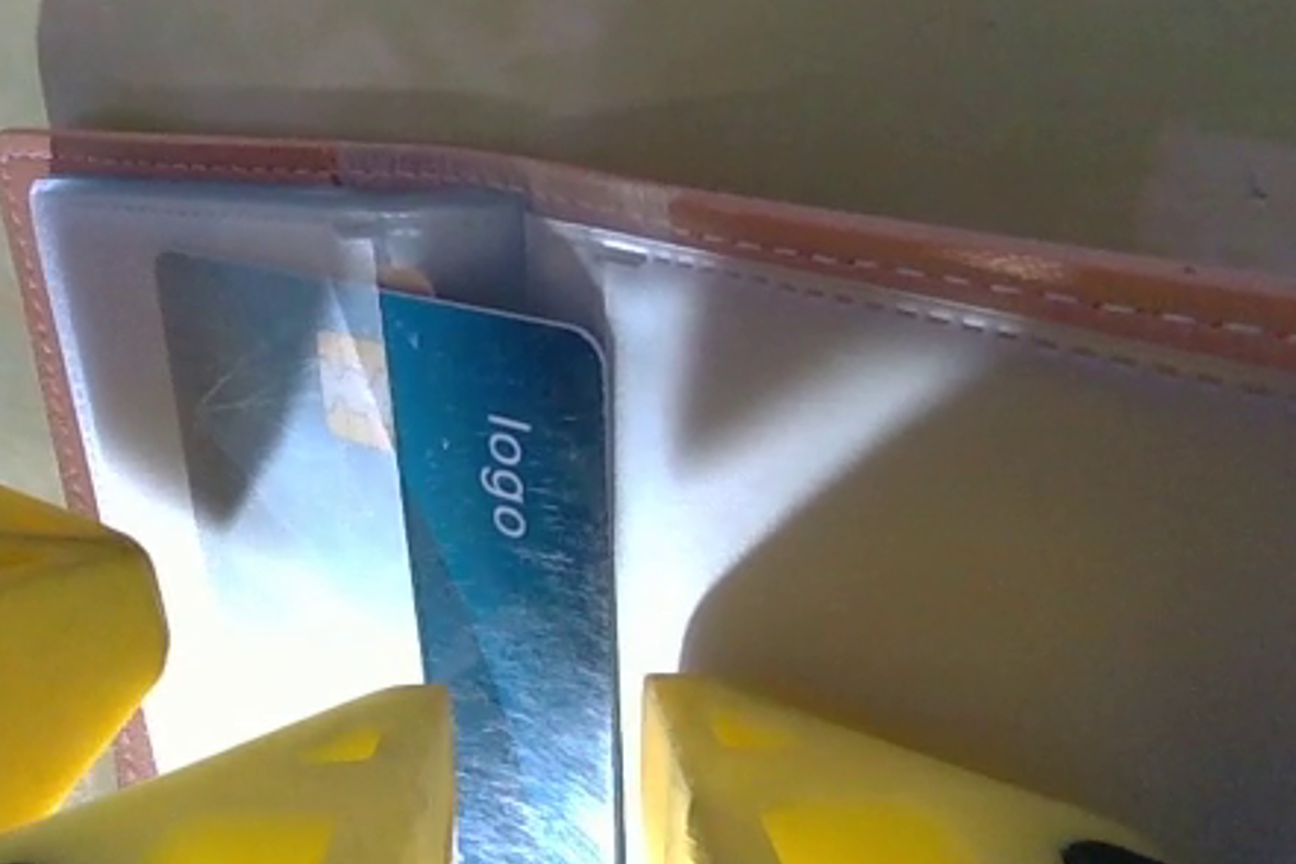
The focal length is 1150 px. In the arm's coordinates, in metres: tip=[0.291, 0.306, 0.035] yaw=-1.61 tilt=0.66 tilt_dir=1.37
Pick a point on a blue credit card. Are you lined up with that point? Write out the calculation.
Blue credit card: pixel (501, 395)
Going straight down, the gripper lands at: (633, 654)
Offset right in the picture ≈ -0.012 m
Offset up in the picture ≈ 0.024 m
Picture right, in the arm's axes = (cos(yaw), sin(yaw)) = (cos(-1.61), sin(-1.61)) = (-0.039, -0.999)
Picture up, in the arm's axes = (-sin(yaw), cos(yaw)) = (0.999, -0.039)
Move = offset right × picture right + offset up × picture up = -0.012 × (-0.039, -0.999) + 0.024 × (0.999, -0.039) = (0.024, 0.011) m
Goal = tip + move = (0.291, 0.306) + (0.024, 0.011) = (0.315, 0.317) m
Distance to move = √(0.024² + 0.011²) = 0.026 m
Lined up (within 0.02 m)? 0.026 ≥ 0.02, so no
